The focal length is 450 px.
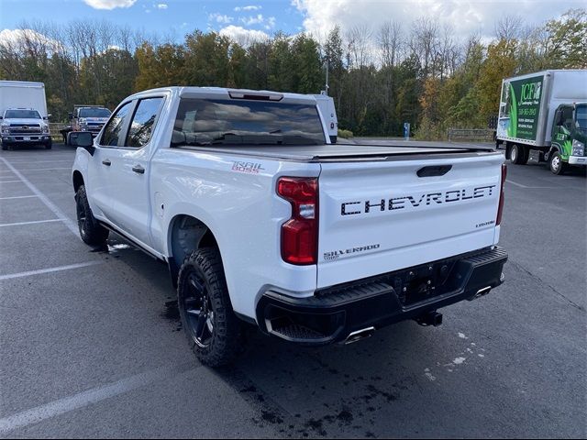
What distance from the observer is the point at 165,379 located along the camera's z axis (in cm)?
314

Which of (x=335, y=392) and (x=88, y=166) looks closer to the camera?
(x=335, y=392)

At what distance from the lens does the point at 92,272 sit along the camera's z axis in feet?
17.3

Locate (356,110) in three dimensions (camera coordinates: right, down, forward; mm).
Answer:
(8150, -14217, 58469)

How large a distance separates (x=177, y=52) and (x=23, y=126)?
24.6 metres

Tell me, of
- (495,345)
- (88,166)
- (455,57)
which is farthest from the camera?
(455,57)

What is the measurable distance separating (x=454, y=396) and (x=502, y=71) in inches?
1519

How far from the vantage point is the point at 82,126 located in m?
23.0

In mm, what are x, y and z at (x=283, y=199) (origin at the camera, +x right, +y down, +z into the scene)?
(-52, -112, 2436)

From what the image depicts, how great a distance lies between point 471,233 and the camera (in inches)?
131

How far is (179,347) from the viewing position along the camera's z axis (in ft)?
11.8

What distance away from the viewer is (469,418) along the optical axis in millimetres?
2752

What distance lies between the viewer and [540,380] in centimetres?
318

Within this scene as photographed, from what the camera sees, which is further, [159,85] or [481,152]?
[159,85]

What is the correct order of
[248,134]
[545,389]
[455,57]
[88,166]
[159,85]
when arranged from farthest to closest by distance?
[455,57], [159,85], [88,166], [248,134], [545,389]

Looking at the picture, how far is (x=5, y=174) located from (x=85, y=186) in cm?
1059

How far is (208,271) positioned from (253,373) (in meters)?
0.82

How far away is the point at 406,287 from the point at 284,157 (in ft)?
4.00

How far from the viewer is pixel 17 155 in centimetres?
2070

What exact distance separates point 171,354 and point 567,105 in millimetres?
15980

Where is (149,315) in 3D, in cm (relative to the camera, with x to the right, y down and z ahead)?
(-132, 88, 416)

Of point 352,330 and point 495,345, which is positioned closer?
point 352,330

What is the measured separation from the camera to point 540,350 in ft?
11.9
